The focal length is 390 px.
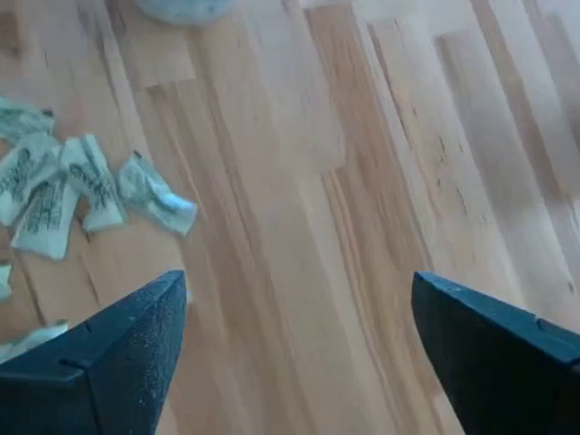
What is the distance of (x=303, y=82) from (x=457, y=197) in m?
0.139

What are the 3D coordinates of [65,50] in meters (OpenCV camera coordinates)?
(-0.147, -0.110, 0.247)

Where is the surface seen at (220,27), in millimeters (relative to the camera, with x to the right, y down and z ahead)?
(-49, -133, 271)

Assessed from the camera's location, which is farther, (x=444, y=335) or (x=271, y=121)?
(x=271, y=121)

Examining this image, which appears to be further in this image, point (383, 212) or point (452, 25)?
point (452, 25)

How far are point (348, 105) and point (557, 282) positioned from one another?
203 mm

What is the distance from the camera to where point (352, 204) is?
0.276 metres

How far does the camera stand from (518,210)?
302 millimetres

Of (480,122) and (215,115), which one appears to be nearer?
(215,115)

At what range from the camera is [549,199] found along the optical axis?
0.308 metres

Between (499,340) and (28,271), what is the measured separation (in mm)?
251

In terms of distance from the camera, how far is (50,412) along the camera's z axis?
4.8 cm

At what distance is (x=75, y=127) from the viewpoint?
0.243 meters

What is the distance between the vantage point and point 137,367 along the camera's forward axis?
7.4cm

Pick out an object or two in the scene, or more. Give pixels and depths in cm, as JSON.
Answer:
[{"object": "bigger group", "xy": [33, 181], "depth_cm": 22.7}]

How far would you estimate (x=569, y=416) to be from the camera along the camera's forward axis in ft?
0.200

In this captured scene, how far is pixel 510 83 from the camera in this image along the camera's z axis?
12.29 inches

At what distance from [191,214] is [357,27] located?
184mm
